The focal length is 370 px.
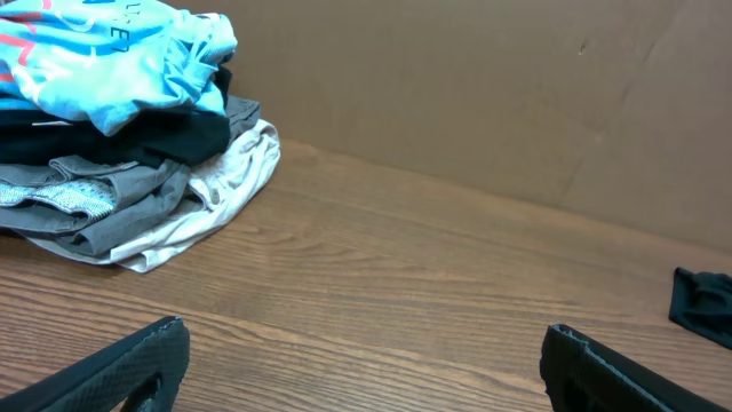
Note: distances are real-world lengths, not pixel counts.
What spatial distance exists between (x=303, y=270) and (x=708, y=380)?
426 mm

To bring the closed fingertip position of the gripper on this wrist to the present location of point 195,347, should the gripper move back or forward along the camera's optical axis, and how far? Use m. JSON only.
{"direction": "forward", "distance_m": 0.166}

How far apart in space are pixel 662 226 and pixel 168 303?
0.81 metres

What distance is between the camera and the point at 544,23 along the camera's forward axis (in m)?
0.51

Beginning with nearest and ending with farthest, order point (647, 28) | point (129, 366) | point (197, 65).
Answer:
point (129, 366) → point (197, 65) → point (647, 28)

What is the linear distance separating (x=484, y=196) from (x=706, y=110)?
1.176 feet

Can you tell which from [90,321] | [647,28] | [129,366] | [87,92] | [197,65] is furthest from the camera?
[647,28]

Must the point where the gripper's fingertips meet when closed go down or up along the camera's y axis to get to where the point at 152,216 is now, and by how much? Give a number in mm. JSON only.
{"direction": "up", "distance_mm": 25}

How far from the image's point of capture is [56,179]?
300mm

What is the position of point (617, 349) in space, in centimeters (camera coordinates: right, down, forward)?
(25.7, 14.7, 37.9)

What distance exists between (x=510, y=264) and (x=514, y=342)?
133 mm

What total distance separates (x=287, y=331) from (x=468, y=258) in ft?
0.81

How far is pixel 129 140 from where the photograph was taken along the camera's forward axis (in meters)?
0.30

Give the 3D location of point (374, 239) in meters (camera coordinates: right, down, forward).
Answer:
(0.008, 0.038, 0.433)

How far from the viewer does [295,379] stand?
261mm

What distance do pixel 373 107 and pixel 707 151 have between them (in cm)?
55.5

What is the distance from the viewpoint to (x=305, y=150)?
0.59 m

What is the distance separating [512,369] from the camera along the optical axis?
32.2 centimetres

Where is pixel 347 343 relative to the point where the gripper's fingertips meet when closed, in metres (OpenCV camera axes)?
(-0.015, 0.076, 0.203)

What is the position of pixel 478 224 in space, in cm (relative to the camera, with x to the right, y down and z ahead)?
(15.9, 2.6, 53.1)

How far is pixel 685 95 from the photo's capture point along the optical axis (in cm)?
55.9

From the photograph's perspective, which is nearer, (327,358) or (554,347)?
(554,347)

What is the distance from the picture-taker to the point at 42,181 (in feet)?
0.97

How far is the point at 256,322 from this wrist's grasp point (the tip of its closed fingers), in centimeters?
22.4

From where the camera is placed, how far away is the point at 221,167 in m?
0.39

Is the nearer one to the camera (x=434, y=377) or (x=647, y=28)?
(x=434, y=377)

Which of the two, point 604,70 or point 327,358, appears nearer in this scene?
point 327,358
